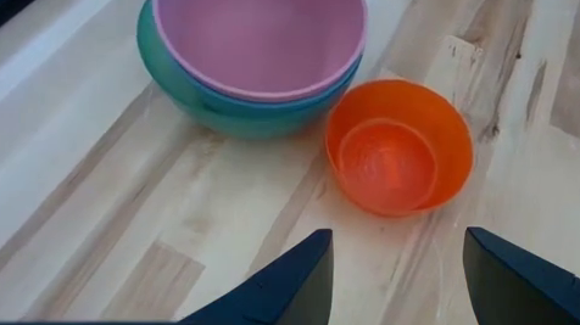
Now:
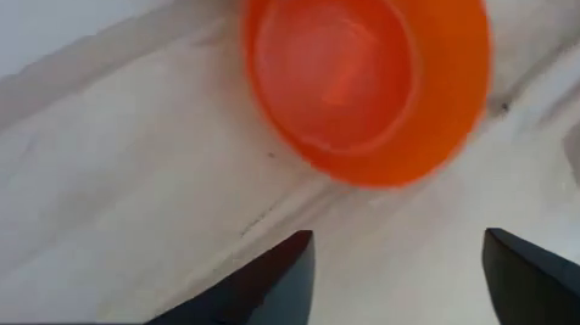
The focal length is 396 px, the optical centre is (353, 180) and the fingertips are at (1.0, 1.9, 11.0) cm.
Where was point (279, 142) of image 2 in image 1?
[382, 221]
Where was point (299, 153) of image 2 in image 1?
[396, 219]
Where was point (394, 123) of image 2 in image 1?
[434, 175]
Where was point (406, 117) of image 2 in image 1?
[438, 168]
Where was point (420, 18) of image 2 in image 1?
[413, 119]
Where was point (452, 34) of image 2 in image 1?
[434, 115]
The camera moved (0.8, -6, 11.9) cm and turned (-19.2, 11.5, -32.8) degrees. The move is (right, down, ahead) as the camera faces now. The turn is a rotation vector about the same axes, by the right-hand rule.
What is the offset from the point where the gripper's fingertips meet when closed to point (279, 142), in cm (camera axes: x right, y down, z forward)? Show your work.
Match in image 1: (382, 221)
Lens distortion: small
Without the rotation = (382, 221) rotated by (19.2, -11.5, 32.8) degrees = (316, 80)
Parallax in y = 80 - 142 = -62 px
Pixels from centre = 80 - 180 = -100 px
Depth = (focal length * move down - pixels from centre * move ahead) / parallax = (396 * (-6) - (-100) * 11.9) / (-62) = (-2376 - (-1190)) / (-62) = -1186 / (-62) = 19.1 cm
Right of the camera = (x - centre x) * depth / focal length = (279 - 353) * 19.1 / 396 = -3.6 cm
Down from the camera = (y - centre y) * depth / focal length = (142 - 180) * 19.1 / 396 = -1.8 cm
From the fingertips = (right, down, depth) - fingertips = (-3.6, -1.8, 19.1) - (1.0, 1.9, 11.0) = (-4.6, -3.7, 8.1) cm
Is that point where the fingertips would close? no
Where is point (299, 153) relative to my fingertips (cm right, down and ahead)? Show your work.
Match in image 1: (396, 219)
Lens distortion: small
Without the rotation = (396, 219) rotated by (19.2, -11.5, 32.8) degrees = (329, 86)
Parallax in y = 86 - 153 = -67 px
Pixels from centre = 86 - 180 = -94 px
Depth = (focal length * move down - pixels from centre * move ahead) / parallax = (396 * (-6) - (-94) * 11.9) / (-67) = (-2376 - (-1118.6)) / (-67) = -1257.4 / (-67) = 18.8 cm
Right of the camera = (x - centre x) * depth / focal length = (299 - 353) * 18.8 / 396 = -2.6 cm
Down from the camera = (y - centre y) * depth / focal length = (153 - 180) * 18.8 / 396 = -1.3 cm
From the fingertips = (right, down, depth) - fingertips = (-2.6, -1.3, 18.8) - (1.0, 1.9, 11.0) = (-3.6, -3.2, 7.8) cm
Is that point where the fingertips would close? no
